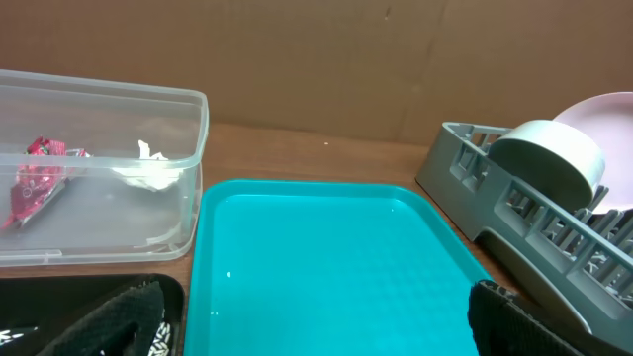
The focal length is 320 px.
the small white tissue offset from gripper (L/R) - 5 inches to the left
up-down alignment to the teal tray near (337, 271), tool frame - 6 inches down
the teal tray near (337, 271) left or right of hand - right
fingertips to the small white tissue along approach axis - 6 inches
